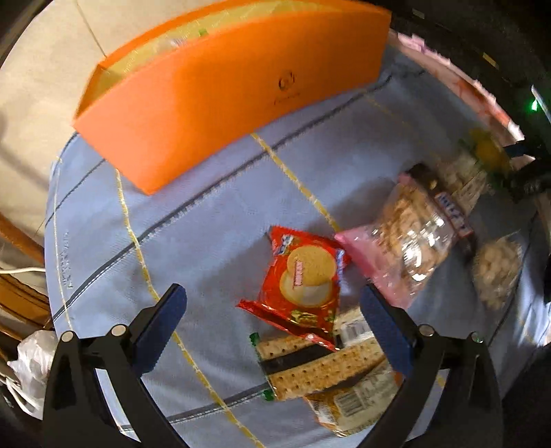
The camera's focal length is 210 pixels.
depth at the surface at <166, 313> ... 8.1 centimeters.
nearer of the surface at <173, 122> and the surface at <319, 393> ... The surface at <319, 393>.
depth reading for the surface at <391, 208> ... 14.5 centimeters.
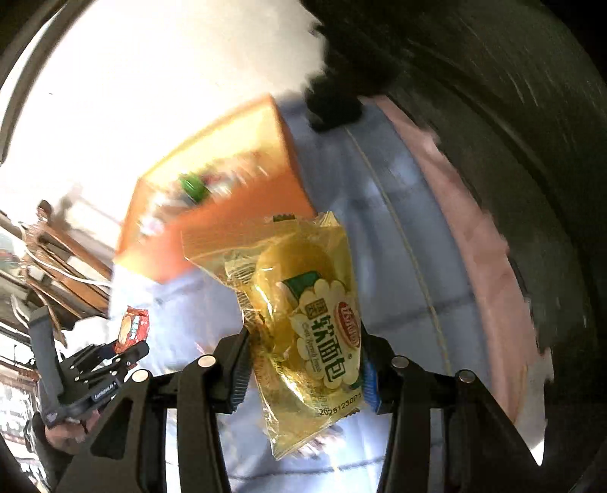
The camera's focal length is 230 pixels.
depth at the surface at <181, 167> ... 42.6 centimeters.
nearer of the surface at <208, 316> and the surface at <205, 148> ... The surface at <208, 316>.
depth reading for the surface at <368, 74> ... 30.7 centimeters.
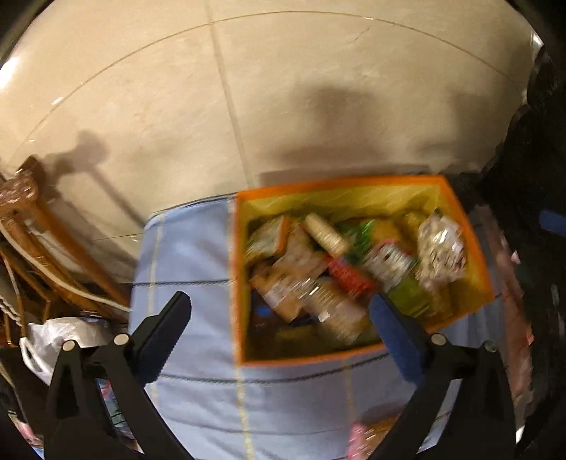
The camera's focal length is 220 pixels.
depth at the surface at <156, 133> ... 21.6 centimeters.
depth reading for the surface at <224, 366> ... 26.3 centimeters.
